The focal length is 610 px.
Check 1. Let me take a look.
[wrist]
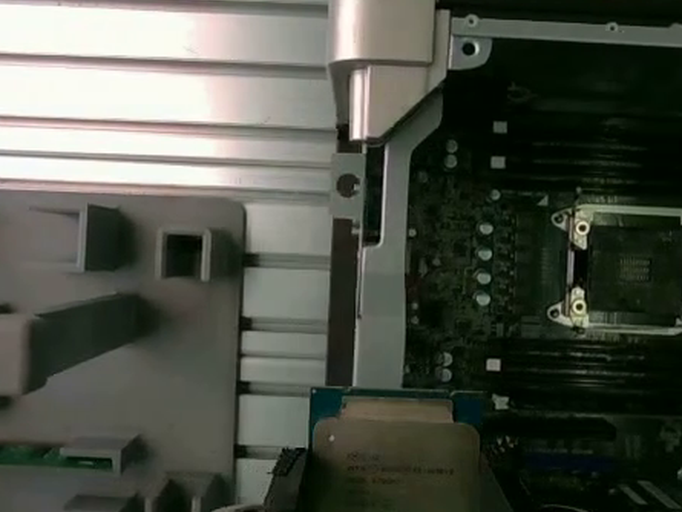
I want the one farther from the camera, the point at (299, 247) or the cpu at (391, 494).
the point at (299, 247)
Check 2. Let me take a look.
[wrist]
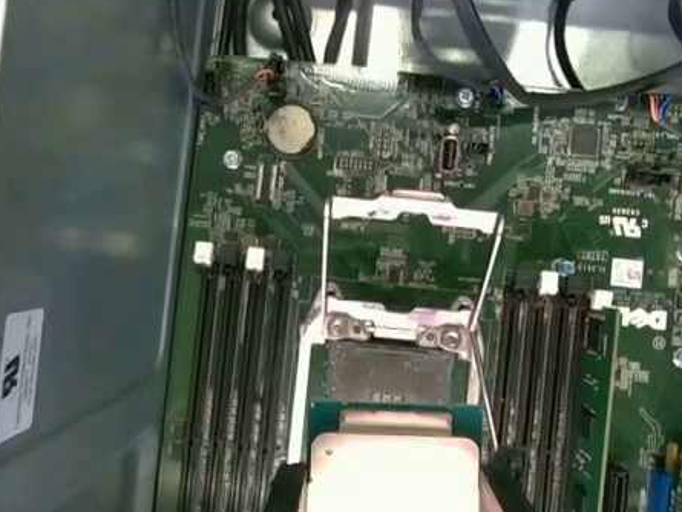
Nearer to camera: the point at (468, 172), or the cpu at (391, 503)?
the cpu at (391, 503)
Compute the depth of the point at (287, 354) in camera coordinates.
about 25.3 centimeters
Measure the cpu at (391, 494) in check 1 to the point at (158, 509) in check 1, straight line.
about 23.6 centimeters
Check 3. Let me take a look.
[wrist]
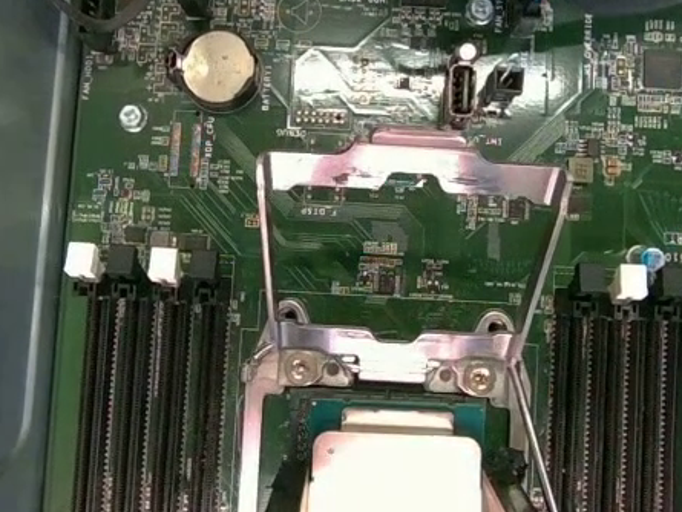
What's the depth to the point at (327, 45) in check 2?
about 26.9 centimeters
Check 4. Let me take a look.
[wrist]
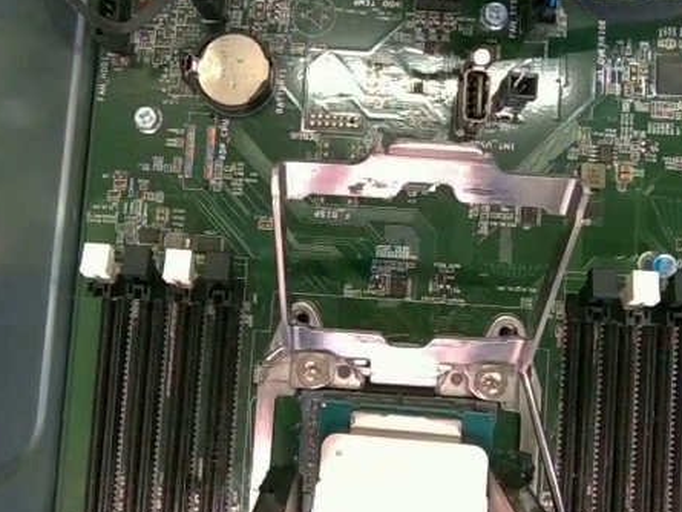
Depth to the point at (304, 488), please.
about 15.7 centimeters
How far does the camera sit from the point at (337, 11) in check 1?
about 21.4 centimeters
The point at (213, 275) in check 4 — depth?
about 15.1 centimeters
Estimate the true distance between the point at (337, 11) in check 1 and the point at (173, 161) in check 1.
about 19.9 centimeters
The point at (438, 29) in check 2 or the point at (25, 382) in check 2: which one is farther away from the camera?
the point at (438, 29) in check 2
